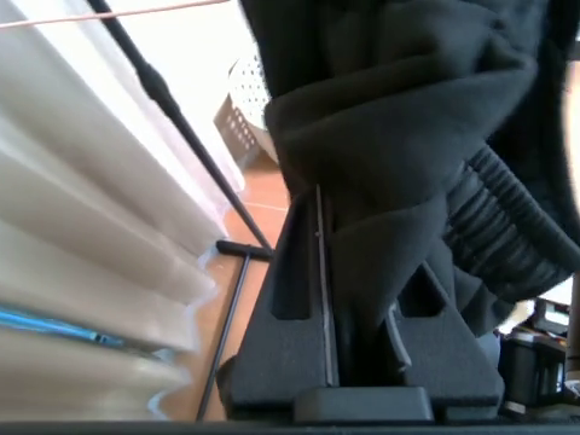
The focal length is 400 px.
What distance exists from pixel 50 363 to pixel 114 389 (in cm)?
27.1

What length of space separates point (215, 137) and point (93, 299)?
0.586 m

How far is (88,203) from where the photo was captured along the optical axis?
0.806 metres

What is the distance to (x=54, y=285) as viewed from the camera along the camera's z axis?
31.94 inches

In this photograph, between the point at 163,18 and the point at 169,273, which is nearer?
the point at 163,18

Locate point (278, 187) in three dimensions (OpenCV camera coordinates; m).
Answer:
(-0.040, -0.110, 1.475)

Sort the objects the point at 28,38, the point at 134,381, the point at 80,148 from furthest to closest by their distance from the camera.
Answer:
the point at 134,381 → the point at 80,148 → the point at 28,38

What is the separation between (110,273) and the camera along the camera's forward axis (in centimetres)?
98.7

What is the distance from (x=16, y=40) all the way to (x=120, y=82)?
24.0cm

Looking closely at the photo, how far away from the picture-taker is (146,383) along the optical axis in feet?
3.752

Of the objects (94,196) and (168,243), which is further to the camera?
(168,243)

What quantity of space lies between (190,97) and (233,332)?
734 mm

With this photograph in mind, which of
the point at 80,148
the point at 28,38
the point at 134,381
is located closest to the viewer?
the point at 28,38

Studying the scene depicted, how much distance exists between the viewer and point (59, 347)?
843mm

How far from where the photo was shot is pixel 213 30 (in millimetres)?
1136

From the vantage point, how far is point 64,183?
2.442 ft

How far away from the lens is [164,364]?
1.198m

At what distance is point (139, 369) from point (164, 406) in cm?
24.3

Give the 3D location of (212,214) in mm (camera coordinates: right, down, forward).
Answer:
(-249, -10, 1288)

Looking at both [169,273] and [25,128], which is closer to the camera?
[25,128]

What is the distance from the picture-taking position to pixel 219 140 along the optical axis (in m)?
1.275

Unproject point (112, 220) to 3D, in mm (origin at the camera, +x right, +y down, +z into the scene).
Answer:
(-385, 7, 880)

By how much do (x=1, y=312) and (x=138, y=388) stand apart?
0.521 m
